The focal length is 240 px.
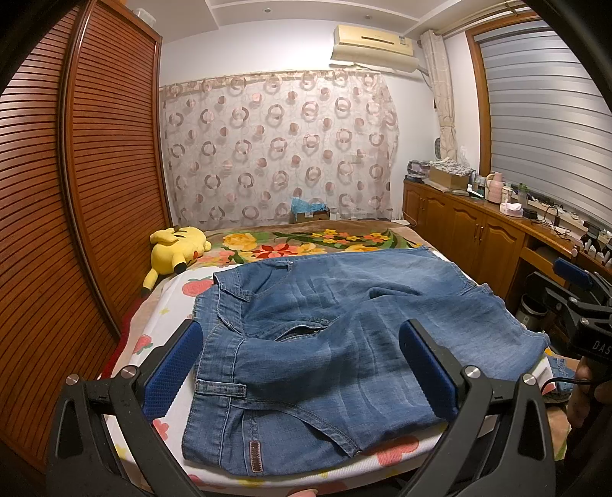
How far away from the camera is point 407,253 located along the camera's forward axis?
0.491 metres

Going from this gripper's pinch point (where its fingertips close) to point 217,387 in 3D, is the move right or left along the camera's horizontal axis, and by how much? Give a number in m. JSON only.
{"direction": "left", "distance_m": 0.077}

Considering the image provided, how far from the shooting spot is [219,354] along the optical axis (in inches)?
8.55

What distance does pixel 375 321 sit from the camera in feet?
0.847

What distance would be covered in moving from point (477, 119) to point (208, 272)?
205.0 centimetres

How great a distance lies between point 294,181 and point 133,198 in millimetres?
1377

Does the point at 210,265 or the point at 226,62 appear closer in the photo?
the point at 210,265

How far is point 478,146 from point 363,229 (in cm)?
121.0

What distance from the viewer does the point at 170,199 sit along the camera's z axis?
6.220 feet

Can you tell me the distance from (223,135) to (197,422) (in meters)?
2.012

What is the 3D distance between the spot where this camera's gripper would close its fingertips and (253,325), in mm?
192

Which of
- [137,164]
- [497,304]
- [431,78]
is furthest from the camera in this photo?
[431,78]

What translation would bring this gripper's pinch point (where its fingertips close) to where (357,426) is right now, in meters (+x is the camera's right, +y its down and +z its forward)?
(0.053, 0.117, 0.039)

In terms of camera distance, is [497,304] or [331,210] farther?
[331,210]

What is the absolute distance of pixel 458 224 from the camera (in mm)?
1330

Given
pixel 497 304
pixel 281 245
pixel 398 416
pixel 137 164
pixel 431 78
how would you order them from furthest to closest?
pixel 431 78
pixel 281 245
pixel 137 164
pixel 497 304
pixel 398 416

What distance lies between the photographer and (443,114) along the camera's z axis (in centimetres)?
145.4

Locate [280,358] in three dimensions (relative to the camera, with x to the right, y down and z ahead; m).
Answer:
(-0.017, 0.095, 0.211)

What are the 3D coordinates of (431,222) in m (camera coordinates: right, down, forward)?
(1.041, -0.285, 1.637)

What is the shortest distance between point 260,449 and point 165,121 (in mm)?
2301

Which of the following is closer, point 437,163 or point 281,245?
point 281,245

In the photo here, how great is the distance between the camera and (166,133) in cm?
163.8

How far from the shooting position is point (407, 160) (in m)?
1.874

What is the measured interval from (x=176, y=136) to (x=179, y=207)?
661mm

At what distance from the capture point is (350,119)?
172.0 centimetres

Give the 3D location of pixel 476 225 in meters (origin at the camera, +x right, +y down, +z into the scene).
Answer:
(1.096, -0.203, 1.148)

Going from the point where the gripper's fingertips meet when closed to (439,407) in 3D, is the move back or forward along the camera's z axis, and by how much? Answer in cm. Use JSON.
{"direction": "back", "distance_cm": 7.1}
